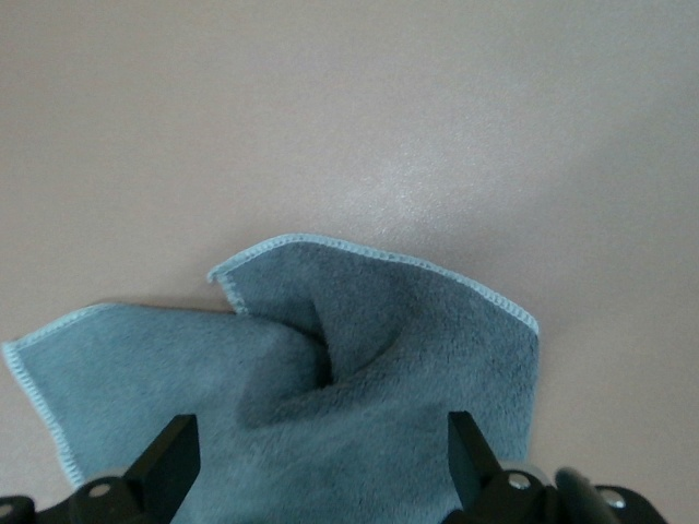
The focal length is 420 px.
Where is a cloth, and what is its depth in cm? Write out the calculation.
Location: (317, 469)
Edge pixels: (18, 379), (536, 379)
Size in pixels = 536 - 18 = 518 px
True size ≈ 24.8 cm
Distance = focal length × true size / size in pixels = 420 × 24.8 / 518 = 20.1 cm
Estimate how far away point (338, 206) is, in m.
0.200
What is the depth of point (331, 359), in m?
0.200
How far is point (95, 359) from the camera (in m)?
0.203
